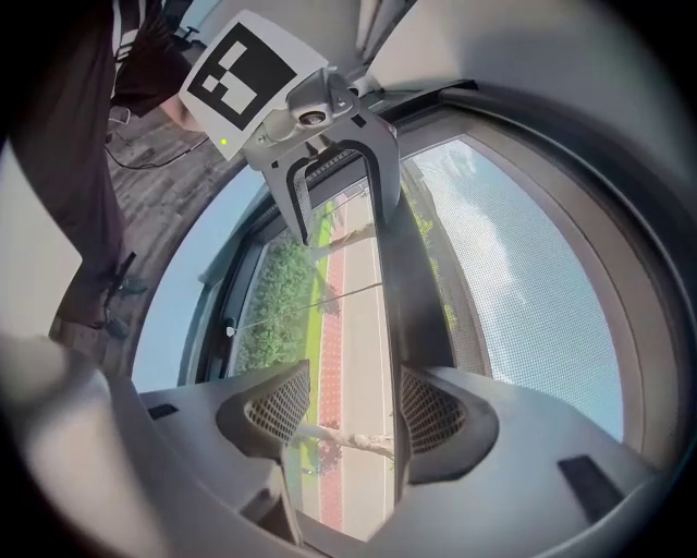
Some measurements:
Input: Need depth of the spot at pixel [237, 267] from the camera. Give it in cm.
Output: 48.5
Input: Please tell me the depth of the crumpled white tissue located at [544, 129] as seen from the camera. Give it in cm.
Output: no crumpled white tissue visible
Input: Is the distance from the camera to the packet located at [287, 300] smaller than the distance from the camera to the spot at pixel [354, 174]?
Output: packet not visible
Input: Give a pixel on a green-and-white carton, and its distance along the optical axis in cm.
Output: not in view
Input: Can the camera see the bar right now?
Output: yep
